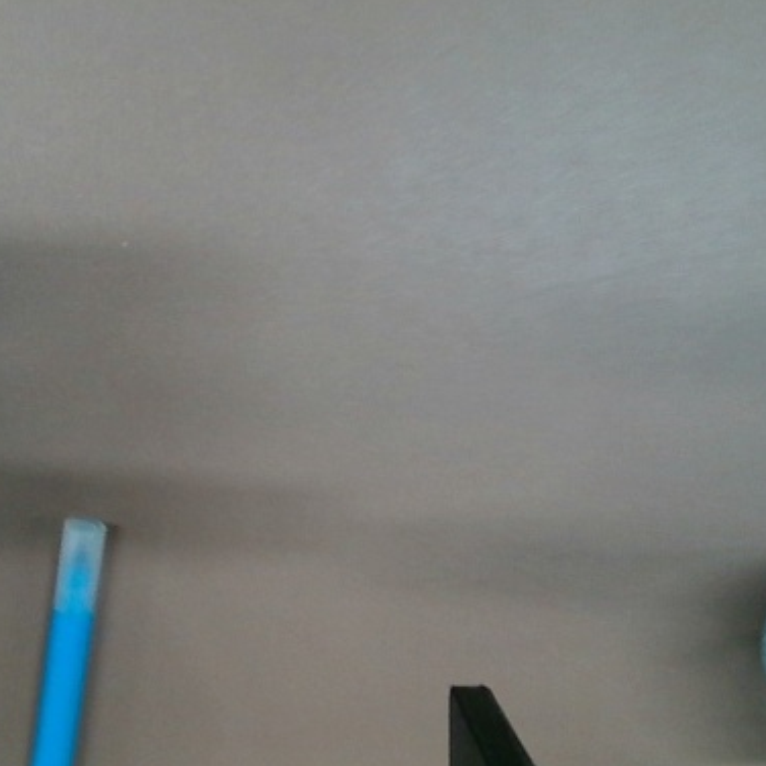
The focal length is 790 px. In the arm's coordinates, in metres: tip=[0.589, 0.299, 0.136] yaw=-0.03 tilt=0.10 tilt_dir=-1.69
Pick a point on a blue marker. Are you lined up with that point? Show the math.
Blue marker: pixel (82, 534)
Spot straight below the gripper: (240, 494)
Error right in the image ≈ -0.061 m
Error up in the image ≈ -0.014 m
Image right, in the arm's axes = (cos(yaw), sin(yaw)) = (cos(-0.03), sin(-0.03)) = (1.000, -0.030)
Image up, in the arm's axes = (-sin(yaw), cos(yaw)) = (0.030, 1.000)
Move = error right · image right + error up · image up = -0.061 · (1.000, -0.030) + (-0.014) · (0.030, 1.000) = (-0.061, -0.012) m
Goal = tip + move = (0.589, 0.299) + (-0.061, -0.012) = (0.528, 0.287) m
Distance to move = √((-0.061)² + (-0.012)²) = 0.062 m
Lined up (within 0.02 m)? 0.062 ≥ 0.02, so no
